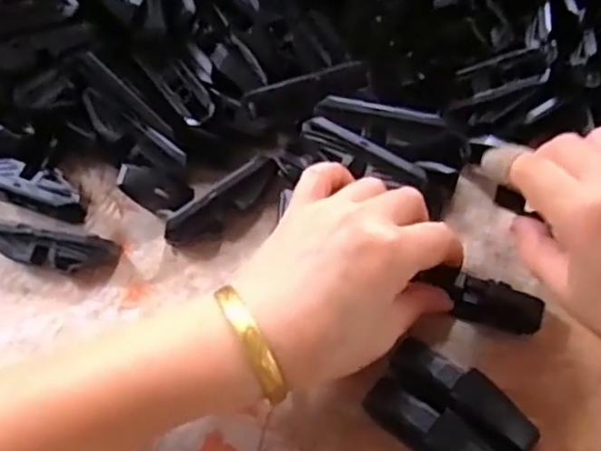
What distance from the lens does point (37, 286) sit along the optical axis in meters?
0.341

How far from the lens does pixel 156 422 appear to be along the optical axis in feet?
0.840

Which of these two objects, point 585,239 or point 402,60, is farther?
point 402,60

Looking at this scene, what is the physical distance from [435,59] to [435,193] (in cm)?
8.3

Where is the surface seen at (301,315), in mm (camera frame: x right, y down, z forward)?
(1, 36, 247)

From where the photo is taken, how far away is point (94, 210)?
1.188 feet

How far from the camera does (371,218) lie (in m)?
0.266

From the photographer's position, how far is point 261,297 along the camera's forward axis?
9.97 inches

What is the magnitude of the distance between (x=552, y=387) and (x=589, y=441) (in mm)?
29

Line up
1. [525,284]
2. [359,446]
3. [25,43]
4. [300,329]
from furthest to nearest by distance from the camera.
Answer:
[25,43] → [525,284] → [359,446] → [300,329]

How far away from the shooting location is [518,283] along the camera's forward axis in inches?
12.59

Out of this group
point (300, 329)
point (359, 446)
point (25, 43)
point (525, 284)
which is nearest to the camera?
point (300, 329)

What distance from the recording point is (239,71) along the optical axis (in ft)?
1.192

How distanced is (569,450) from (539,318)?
0.062 m

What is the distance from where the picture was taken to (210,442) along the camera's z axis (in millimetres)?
296

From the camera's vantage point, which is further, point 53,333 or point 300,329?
point 53,333

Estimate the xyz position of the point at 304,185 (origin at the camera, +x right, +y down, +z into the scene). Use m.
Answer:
(0.002, -0.019, 0.301)

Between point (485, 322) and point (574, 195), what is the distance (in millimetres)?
82

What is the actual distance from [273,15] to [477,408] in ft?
0.777

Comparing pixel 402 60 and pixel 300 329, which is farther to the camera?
pixel 402 60

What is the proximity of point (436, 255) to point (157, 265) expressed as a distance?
0.154 m

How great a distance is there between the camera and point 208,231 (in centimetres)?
34.2

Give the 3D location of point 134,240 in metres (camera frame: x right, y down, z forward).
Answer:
(-0.092, 0.009, 0.352)
